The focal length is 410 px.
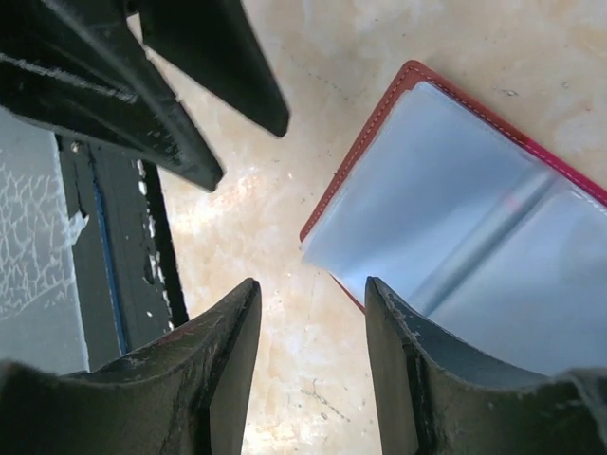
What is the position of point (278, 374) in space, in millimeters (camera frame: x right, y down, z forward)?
(-14, 84, 234)

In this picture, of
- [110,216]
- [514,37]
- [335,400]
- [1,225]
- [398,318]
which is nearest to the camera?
[398,318]

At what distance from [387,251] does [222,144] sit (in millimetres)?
136

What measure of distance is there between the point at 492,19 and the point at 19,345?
20.01 inches

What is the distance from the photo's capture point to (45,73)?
14.3 centimetres

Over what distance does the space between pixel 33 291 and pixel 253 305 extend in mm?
388

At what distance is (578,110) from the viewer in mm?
146

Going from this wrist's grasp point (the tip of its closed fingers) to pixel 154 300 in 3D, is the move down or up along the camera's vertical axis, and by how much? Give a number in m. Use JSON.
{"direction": "down", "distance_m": 0.033}

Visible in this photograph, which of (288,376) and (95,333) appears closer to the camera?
(288,376)

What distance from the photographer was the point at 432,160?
17.0 cm

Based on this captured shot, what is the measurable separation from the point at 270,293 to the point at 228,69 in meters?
0.129

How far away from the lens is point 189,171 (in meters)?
0.143

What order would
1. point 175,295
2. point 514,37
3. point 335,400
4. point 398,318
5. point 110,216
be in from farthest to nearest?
point 110,216 → point 175,295 → point 335,400 → point 514,37 → point 398,318

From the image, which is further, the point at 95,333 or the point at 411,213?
the point at 95,333

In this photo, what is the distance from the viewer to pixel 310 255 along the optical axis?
21.9 cm

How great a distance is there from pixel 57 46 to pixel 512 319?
0.181 metres

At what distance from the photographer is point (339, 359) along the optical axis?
0.685 ft

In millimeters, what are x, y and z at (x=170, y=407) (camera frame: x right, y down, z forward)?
(-19, 26, 60)

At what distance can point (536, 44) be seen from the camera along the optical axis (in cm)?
15.5

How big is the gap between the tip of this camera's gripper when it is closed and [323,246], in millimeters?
62

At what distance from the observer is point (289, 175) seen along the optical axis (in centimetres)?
23.1

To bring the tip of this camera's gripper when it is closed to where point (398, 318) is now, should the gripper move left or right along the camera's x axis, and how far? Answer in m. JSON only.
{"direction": "right", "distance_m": 0.021}

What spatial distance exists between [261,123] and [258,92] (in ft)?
0.044

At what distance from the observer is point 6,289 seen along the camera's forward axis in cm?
46.4

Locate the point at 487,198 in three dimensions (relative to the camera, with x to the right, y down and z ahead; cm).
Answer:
(7.0, -1.1, 15.4)

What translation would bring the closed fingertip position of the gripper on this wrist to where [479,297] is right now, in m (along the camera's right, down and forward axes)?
(0.064, 0.005, 0.005)

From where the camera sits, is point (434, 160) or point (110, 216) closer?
point (434, 160)
